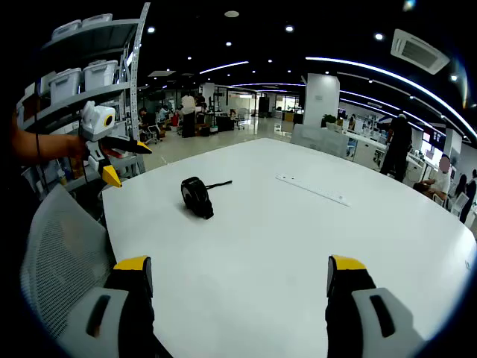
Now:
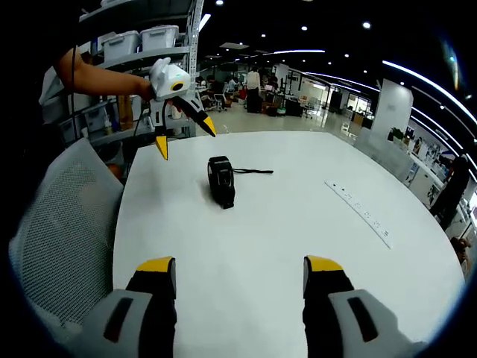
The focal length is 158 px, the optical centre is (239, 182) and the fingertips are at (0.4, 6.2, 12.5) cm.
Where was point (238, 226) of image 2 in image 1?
[221, 232]
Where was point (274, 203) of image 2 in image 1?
[243, 204]
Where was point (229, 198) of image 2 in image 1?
[208, 209]
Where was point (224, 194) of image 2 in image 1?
[204, 208]
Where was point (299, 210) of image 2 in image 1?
[265, 203]
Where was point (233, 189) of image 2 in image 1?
[209, 201]
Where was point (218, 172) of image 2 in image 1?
[195, 190]
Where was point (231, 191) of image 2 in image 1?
[208, 203]
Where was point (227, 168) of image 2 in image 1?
[201, 185]
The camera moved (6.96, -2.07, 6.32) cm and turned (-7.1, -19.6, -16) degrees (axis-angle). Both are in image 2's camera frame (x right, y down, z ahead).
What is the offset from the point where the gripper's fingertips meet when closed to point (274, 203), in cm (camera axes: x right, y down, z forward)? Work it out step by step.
Match in image 1: (243, 204)
Lens distortion: small
With the camera's turn undone = (243, 204) rotated by (7.1, 19.6, 16) degrees = (295, 193)
Parallax in x = 295 - 274 = 21 px
Pixels from centre = 295 - 239 = 56 px
Depth = (focal length · move right - pixels from centre · move ahead) / parallax = (158 · 6.96 - 56 · 6.32) / 21 = (1099.68 - 353.92) / 21 = 745.76 / 21 = 35.5 cm
Right of the camera = (x - centre x) · depth / focal length = (274 - 239) · 35.5 / 158 = 7.9 cm
Down from the camera = (y - centre y) · depth / focal length = (203 - 182) · 35.5 / 158 = 4.7 cm
Offset = (right, down, depth) - fingertips = (7.9, 4.7, 35.5) - (0.4, 6.2, 12.5) = (7.5, -1.5, 23.0) cm
Between the fingers? no
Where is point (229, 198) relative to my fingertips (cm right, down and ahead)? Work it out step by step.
Match in image 1: (208, 209)
Lens distortion: small
With the camera's turn undone = (208, 209) rotated by (7.1, 19.6, 16) degrees = (259, 187)
Parallax in x = 259 - 229 = 30 px
Pixels from centre = 259 - 239 = 20 px
Depth = (focal length · move right - pixels from centre · move ahead) / parallax = (158 · 6.96 - 20 · 6.32) / 30 = (1099.68 - 126.4) / 30 = 973.28 / 30 = 32.4 cm
Right of the camera ≈ -2.2 cm
Down from the camera ≈ 3.1 cm
Offset = (right, down, depth) - fingertips = (-2.2, 3.1, 32.4) - (0.4, 6.2, 12.5) = (-2.6, -3.1, 19.9) cm
Between the fingers? no
